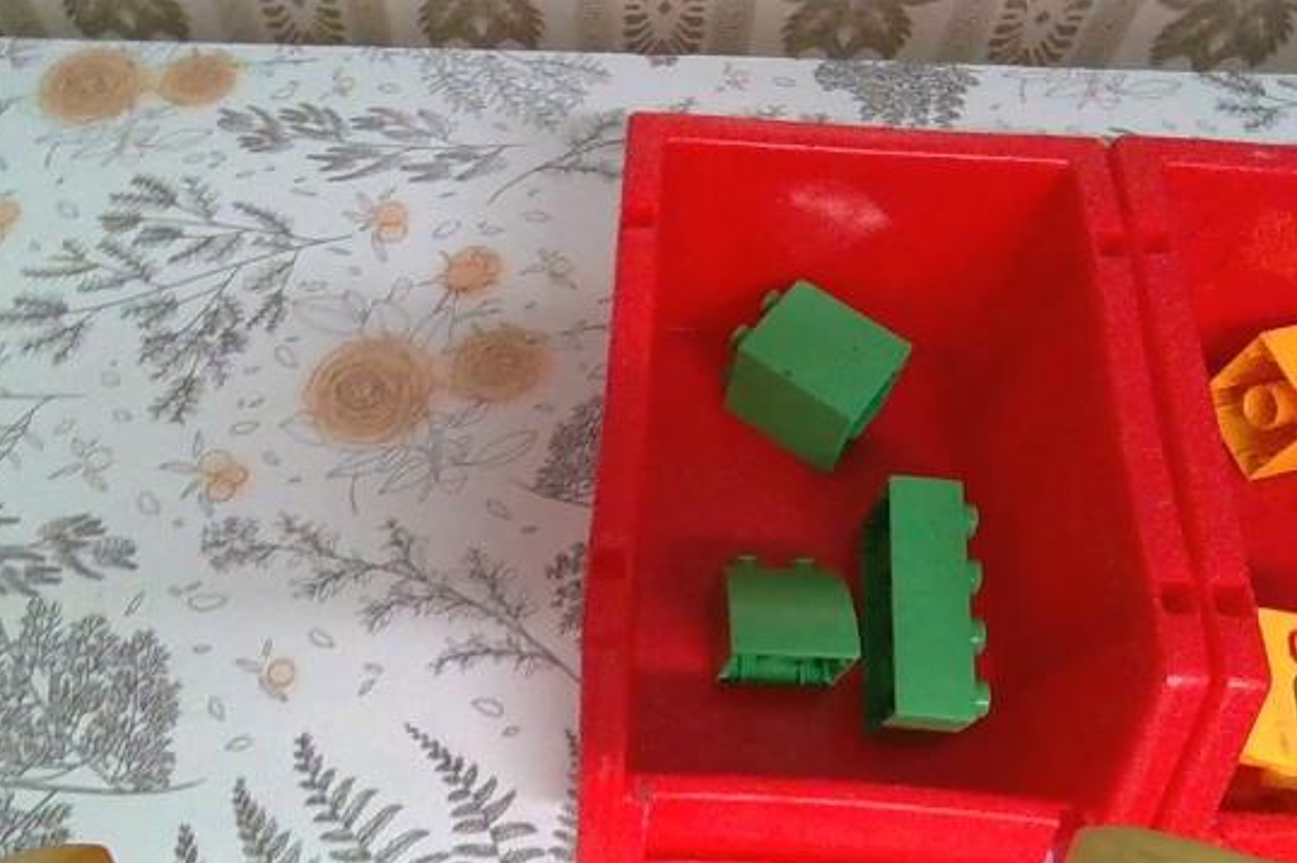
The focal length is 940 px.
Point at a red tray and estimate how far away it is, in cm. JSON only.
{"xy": [979, 244], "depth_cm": 25.0}
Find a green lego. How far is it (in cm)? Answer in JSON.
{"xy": [813, 372], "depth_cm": 25.8}
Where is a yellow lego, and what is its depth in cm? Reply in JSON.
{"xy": [1274, 394], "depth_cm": 26.4}
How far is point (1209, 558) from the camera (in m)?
0.186
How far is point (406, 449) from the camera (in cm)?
29.0
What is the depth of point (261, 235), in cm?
32.5
